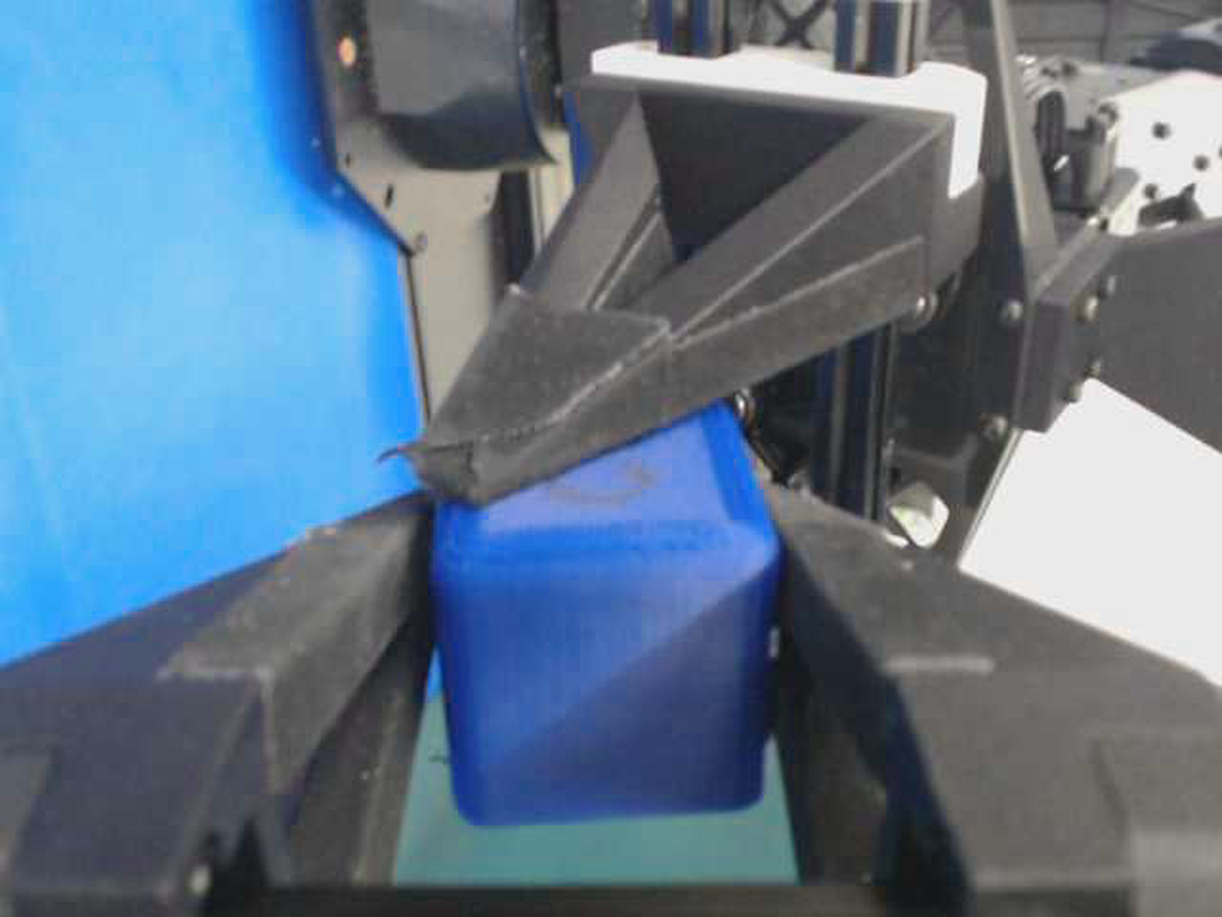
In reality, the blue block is 35 mm wide.
